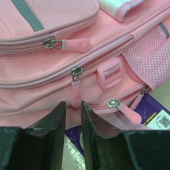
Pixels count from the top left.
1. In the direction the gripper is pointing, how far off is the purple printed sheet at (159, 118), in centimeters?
0.9
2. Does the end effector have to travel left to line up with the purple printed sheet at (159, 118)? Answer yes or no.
No.
